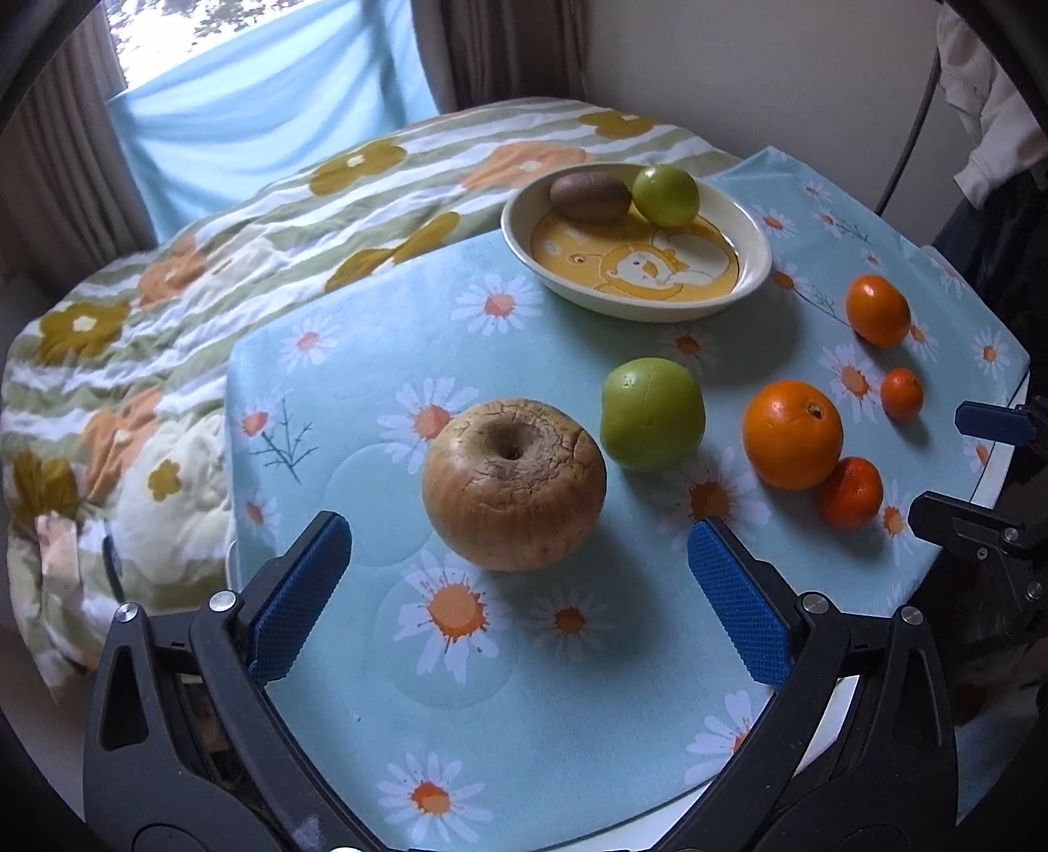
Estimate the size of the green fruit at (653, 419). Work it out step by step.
Physical span ≈ 5.0 cm
Endpoints: (653, 358), (653, 470)
Span in the image = 470 − 358 = 112 px
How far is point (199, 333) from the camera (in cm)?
58.6
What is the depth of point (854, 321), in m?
0.22
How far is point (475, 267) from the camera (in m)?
0.29
